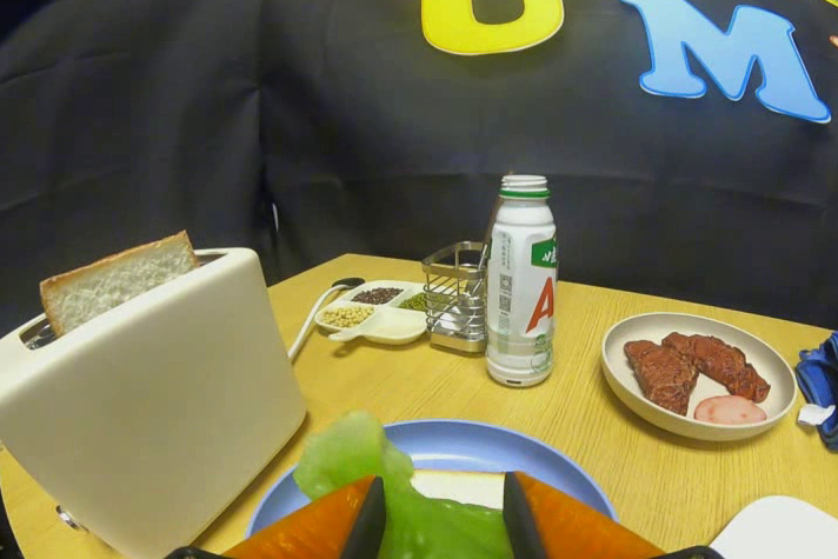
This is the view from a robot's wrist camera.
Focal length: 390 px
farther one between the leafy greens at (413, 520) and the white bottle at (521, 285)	the white bottle
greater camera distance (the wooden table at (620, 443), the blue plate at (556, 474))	the wooden table
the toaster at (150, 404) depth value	15.8 cm
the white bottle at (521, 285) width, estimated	6.0 cm
